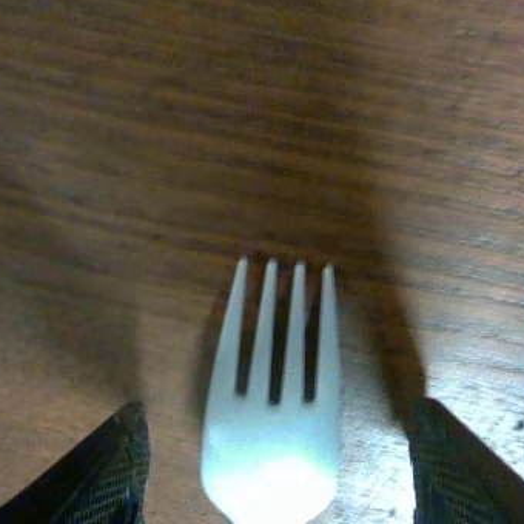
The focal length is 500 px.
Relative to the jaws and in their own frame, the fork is 0.1 cm to the right, 0.6 cm down and 0.4 cm back.
